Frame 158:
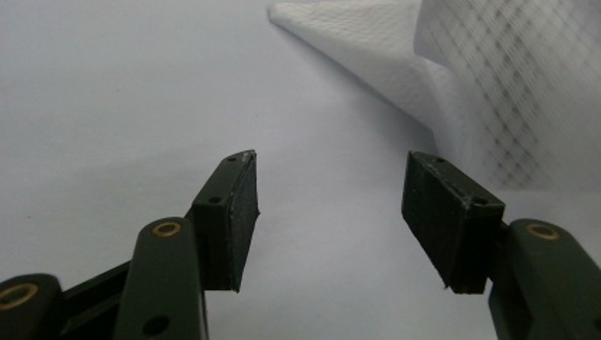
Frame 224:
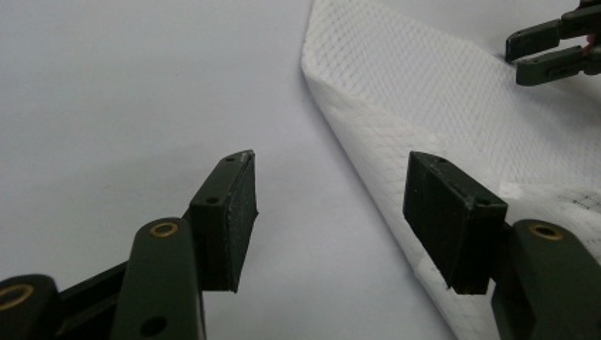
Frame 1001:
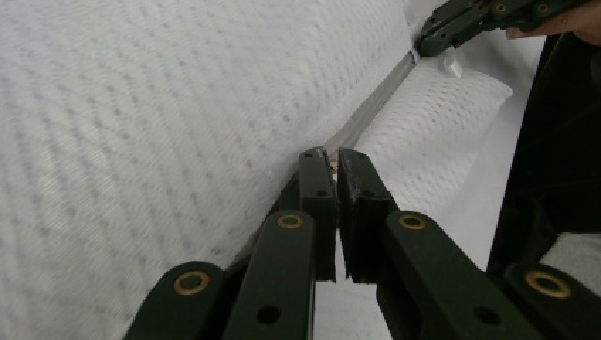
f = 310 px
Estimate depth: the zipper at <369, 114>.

6.9 in

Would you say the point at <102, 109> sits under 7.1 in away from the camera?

Yes

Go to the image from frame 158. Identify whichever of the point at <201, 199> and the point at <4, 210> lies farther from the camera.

The point at <4, 210>

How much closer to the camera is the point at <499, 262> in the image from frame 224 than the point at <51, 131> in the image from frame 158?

2.4 in

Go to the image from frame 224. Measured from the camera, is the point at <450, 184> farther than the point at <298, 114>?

No

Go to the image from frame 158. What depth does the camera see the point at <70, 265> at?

4.5 in

